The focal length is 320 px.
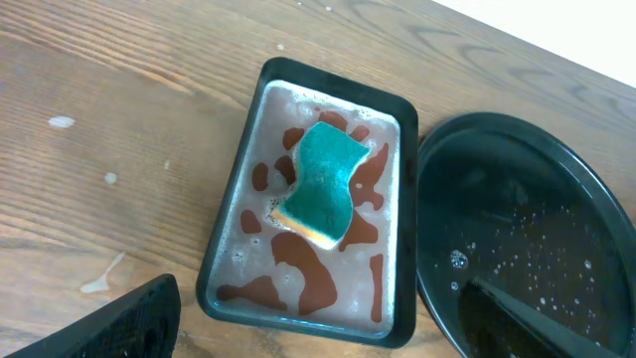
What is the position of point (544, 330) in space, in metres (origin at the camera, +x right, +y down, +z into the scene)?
(0.044, 0.030, 0.063)

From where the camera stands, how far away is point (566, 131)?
0.516m

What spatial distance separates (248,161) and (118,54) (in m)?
0.184

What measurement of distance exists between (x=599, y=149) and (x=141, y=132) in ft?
2.182

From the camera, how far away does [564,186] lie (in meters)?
0.455

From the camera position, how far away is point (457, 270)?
347 millimetres

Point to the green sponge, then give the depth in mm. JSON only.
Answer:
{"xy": [323, 184], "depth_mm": 311}

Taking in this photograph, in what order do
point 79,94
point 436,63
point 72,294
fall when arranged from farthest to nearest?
1. point 436,63
2. point 79,94
3. point 72,294

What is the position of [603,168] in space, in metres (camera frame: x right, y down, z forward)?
(0.448, -0.018, 0.505)

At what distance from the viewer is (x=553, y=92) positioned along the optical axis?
549 millimetres

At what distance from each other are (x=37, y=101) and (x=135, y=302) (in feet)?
1.074

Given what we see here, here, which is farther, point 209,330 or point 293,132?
point 293,132

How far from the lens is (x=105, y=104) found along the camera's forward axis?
1.027ft

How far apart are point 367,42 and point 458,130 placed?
179 millimetres

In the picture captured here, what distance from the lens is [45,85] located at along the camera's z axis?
0.304 m

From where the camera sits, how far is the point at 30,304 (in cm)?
23.7

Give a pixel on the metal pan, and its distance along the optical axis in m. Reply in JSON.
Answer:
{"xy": [234, 215], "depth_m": 0.296}

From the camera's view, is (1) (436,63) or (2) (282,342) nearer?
(2) (282,342)

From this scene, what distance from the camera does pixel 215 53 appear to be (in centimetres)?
37.6
